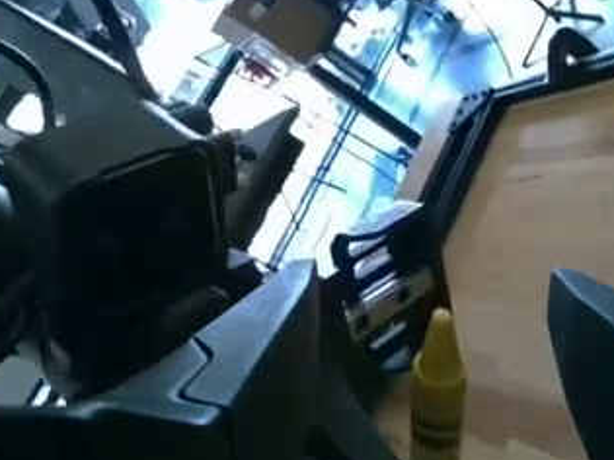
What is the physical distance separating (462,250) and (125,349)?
557mm

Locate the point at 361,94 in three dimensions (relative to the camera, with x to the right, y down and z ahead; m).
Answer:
(0.268, -0.650, 2.998)

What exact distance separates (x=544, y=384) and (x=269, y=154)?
73.8 cm

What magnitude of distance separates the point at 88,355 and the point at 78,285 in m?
0.023

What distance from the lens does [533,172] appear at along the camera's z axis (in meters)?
0.652

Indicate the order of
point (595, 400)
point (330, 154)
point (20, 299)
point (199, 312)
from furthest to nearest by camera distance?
1. point (330, 154)
2. point (20, 299)
3. point (199, 312)
4. point (595, 400)

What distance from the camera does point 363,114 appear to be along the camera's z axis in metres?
3.038

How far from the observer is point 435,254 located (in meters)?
0.227

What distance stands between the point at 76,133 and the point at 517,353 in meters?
0.457

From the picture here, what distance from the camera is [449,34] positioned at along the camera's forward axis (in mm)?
3298

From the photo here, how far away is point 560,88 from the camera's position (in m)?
0.674

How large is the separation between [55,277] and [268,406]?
0.397ft

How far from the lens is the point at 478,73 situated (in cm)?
284.8

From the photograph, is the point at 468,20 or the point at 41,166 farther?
the point at 468,20

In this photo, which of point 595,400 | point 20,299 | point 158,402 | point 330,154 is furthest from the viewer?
point 330,154

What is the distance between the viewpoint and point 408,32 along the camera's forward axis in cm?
325.2

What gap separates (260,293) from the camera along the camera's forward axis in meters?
0.095

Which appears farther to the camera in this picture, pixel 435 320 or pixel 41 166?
pixel 41 166

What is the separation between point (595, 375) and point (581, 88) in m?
0.639

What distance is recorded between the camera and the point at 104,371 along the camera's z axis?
0.189 m

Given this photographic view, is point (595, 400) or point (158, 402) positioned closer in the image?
point (158, 402)

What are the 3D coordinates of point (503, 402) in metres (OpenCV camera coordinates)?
(0.167, 0.146, 0.528)

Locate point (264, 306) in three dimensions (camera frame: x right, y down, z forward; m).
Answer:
(-0.005, 0.010, 0.089)
